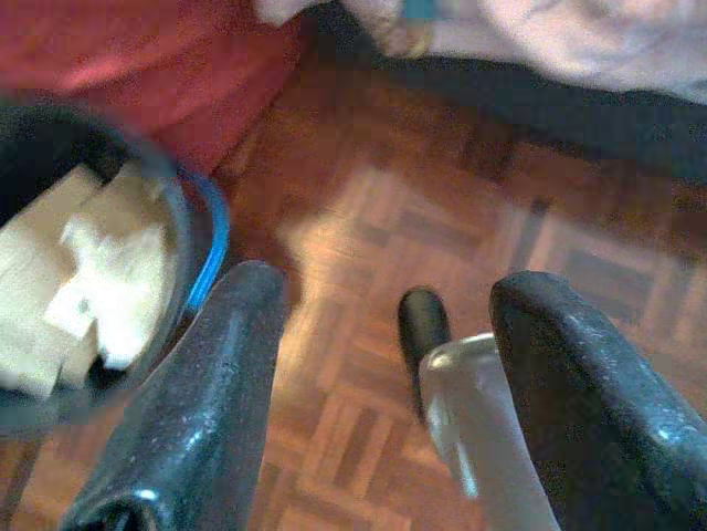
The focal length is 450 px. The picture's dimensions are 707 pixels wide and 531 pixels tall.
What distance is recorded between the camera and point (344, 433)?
2.130 feet

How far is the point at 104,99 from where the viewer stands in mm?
468

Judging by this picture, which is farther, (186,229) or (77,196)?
(77,196)

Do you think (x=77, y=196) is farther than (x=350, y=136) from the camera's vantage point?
No

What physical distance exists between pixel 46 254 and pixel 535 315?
1.682 feet

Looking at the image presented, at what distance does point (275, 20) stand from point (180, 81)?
0.446ft

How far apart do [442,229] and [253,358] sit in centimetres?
60.9

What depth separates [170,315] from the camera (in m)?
0.370

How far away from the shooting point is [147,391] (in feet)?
0.202

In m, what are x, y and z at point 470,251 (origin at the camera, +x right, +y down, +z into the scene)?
(0.172, -0.019, 0.653)

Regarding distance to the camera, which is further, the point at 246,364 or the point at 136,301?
the point at 136,301

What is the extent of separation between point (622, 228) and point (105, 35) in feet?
2.245

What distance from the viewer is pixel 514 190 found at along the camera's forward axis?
65.4 centimetres

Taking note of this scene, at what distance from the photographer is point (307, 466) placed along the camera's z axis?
65.1 cm

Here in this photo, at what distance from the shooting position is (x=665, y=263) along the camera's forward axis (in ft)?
2.088

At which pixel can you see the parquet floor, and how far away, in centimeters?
(365, 209), 66.9 centimeters

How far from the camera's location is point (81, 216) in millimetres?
461

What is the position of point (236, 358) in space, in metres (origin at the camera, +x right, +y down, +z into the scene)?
(-0.017, 0.014, 0.066)
